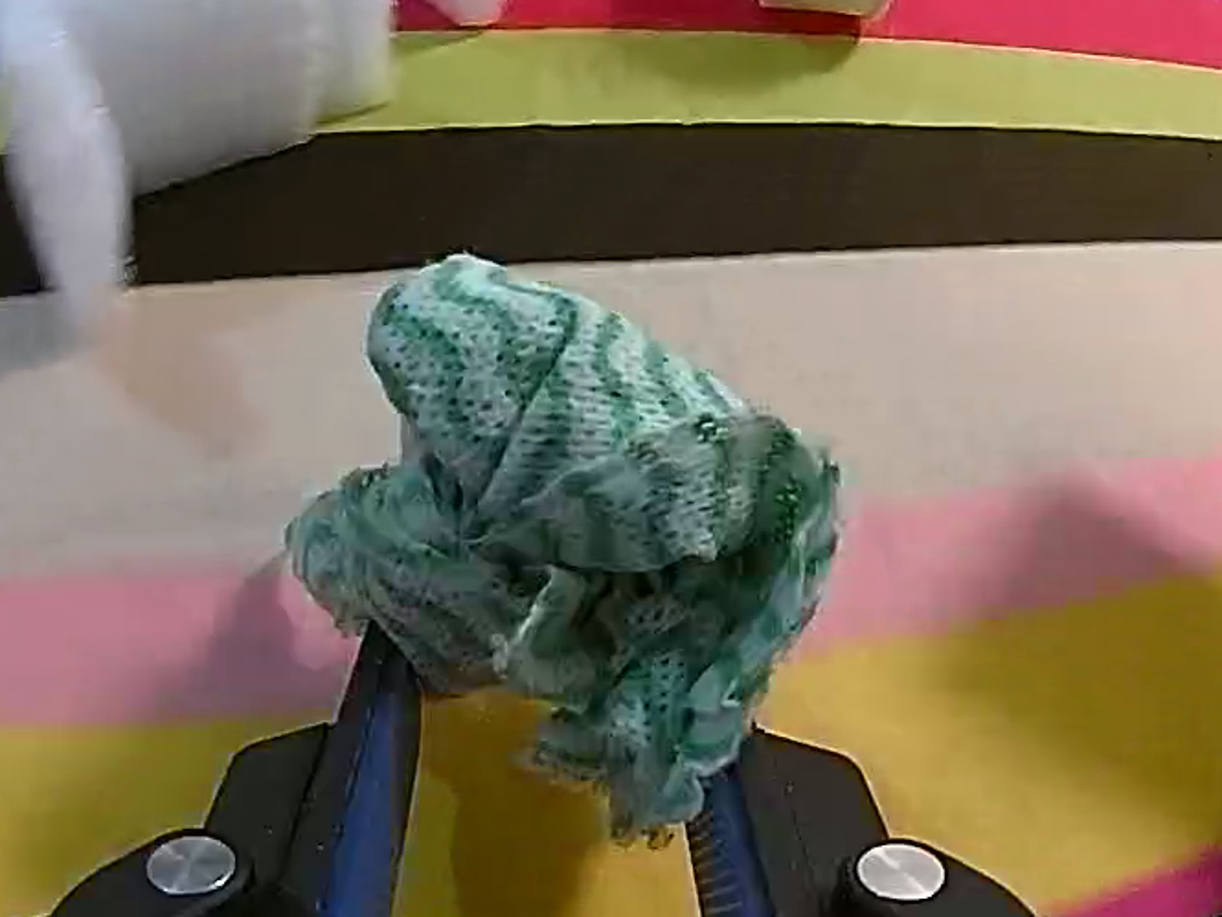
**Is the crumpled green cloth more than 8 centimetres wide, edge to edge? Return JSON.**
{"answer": false}

